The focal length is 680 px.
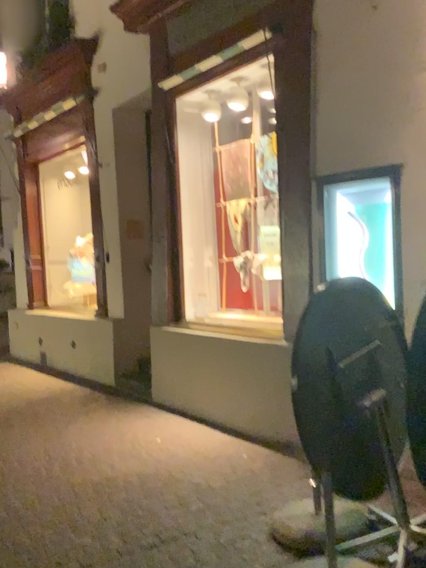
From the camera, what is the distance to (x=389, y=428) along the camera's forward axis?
10.7ft

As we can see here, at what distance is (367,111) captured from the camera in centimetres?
395

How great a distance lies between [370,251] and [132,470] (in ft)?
6.75

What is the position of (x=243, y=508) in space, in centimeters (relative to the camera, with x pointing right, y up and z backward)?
(17, -121, -366)

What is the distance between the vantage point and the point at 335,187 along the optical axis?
4243 mm

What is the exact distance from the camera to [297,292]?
4.50 meters

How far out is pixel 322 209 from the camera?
4367mm

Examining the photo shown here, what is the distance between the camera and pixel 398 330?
3519mm

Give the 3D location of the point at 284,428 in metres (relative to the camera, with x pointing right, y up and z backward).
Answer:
(0.49, -1.00, -4.63)

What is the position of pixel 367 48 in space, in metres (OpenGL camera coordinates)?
(0.90, 1.38, -3.92)

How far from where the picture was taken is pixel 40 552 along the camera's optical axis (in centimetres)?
333

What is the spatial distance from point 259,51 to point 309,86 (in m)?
0.67

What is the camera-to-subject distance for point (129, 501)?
388 cm

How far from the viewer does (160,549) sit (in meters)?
3.26
